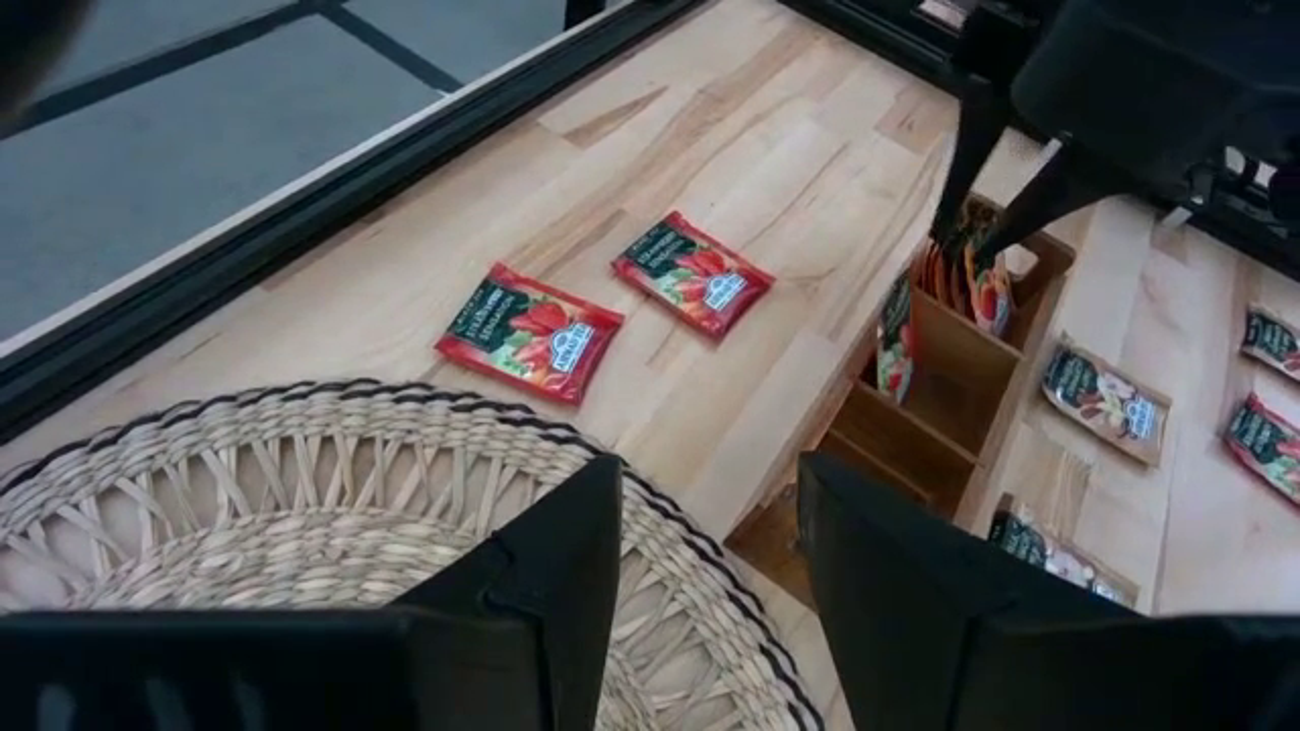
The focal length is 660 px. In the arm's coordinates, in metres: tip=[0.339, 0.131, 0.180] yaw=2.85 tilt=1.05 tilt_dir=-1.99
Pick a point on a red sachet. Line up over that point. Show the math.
Red sachet: pixel (531, 336)
Where the gripper would land: (579, 717)
Gap right in the picture ≈ -0.039 m
Gap up in the picture ≈ 0.167 m
Picture right, in the arm's axes = (cos(yaw), sin(yaw)) = (cos(2.85), sin(2.85)) = (-0.958, 0.287)
Picture up, in the arm's axes = (-sin(yaw), cos(yaw)) = (-0.287, -0.958)
Move = gap right × picture right + gap up × picture up = -0.039 × (-0.958, 0.287) + 0.167 × (-0.287, -0.958) = (-0.011, -0.171) m
New position = tip + move = (0.339, 0.131) + (-0.011, -0.171) = (0.328, -0.040) m
Distance to move = √((-0.011)² + (-0.171)²) = 0.171 m
Lined up before the move (within 0.02 m)? 0.171 ≥ 0.02, so no
